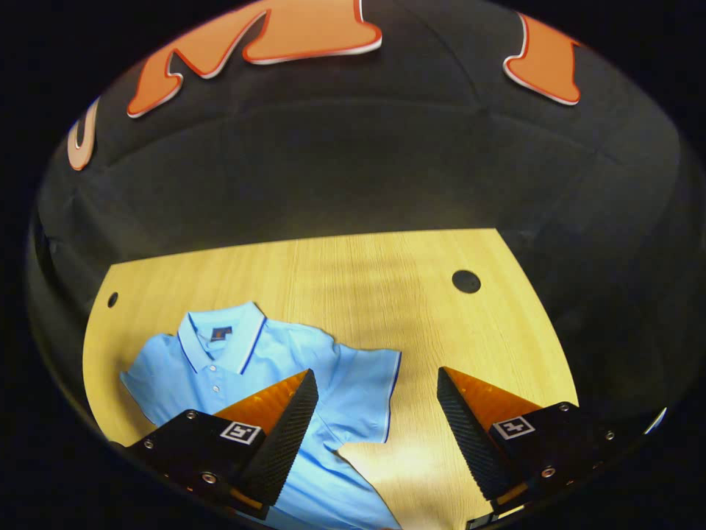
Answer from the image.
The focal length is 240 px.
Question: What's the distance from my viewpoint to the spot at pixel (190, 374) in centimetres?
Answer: 25.8 cm

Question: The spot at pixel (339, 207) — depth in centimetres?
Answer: 40.8 cm

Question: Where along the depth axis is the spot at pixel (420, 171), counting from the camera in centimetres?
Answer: 33.3 cm

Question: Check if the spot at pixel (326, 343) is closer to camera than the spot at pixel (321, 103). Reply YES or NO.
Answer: NO

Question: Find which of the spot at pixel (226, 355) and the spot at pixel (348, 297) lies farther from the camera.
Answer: the spot at pixel (348, 297)

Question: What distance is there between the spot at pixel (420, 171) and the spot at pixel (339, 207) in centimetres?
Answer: 15.7 cm

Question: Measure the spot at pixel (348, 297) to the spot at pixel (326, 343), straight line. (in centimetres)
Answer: 9.4 cm

